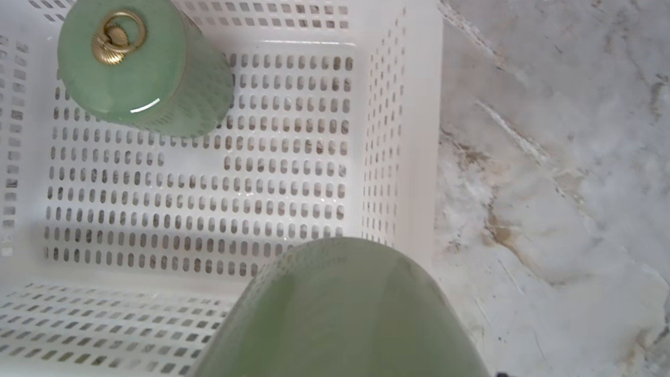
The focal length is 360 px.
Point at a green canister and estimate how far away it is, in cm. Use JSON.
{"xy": [144, 74], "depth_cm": 20.4}
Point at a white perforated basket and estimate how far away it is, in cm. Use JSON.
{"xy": [50, 246], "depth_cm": 30.5}
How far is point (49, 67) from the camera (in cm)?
31.0
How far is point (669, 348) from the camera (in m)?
0.27
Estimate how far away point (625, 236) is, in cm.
27.3
